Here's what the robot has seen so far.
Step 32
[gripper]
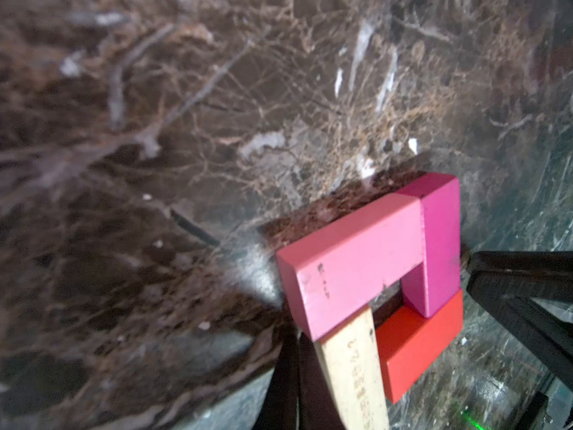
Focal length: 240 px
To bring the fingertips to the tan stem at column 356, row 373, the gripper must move 2.5 cm right, 1.2 cm down and 0.3 cm back.
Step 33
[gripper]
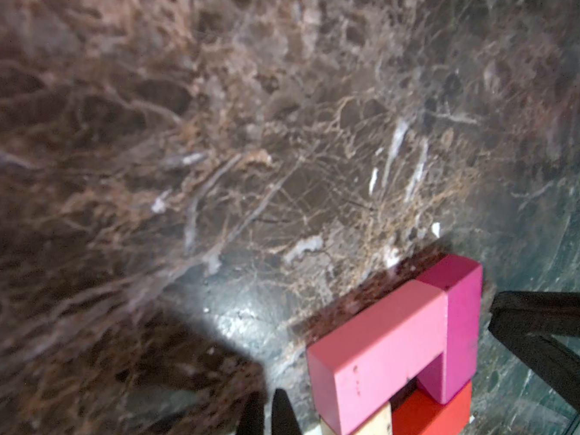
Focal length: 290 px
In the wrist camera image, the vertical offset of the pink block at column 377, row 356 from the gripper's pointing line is 0.9 cm up.
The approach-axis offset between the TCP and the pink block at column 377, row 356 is 1.0 cm.
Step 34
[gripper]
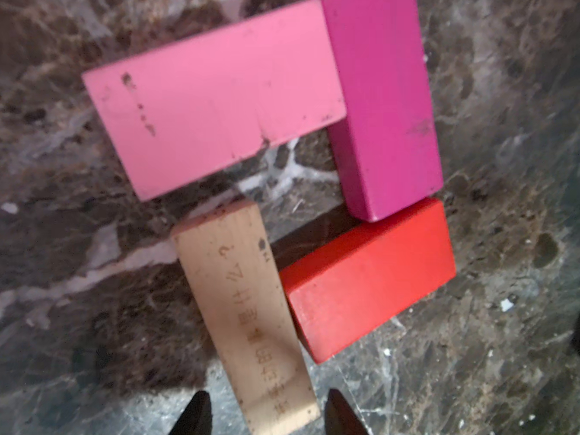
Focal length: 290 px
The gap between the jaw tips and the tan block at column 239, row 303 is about 3.5 cm.
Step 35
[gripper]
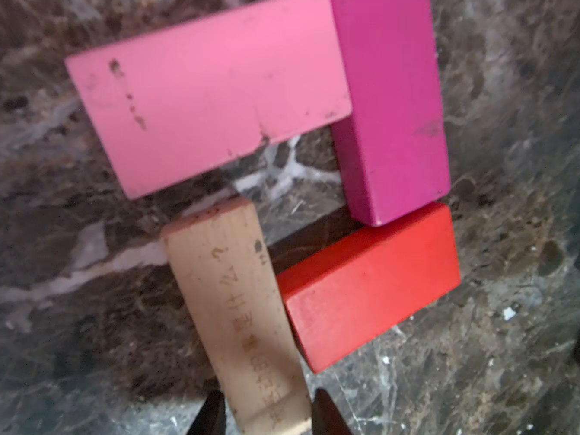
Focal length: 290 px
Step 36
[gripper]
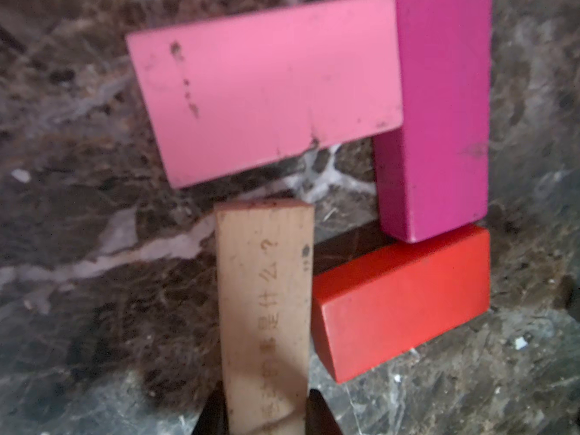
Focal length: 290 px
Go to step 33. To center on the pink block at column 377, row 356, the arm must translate right.
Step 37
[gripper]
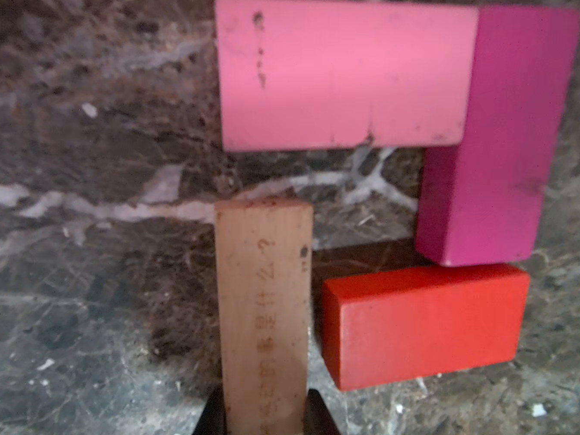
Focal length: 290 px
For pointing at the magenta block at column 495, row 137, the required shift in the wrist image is up.
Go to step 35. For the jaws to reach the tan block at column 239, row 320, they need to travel 0.7 cm left, 3.2 cm up and 0.2 cm forward.
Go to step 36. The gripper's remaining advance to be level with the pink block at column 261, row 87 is 0.9 cm.
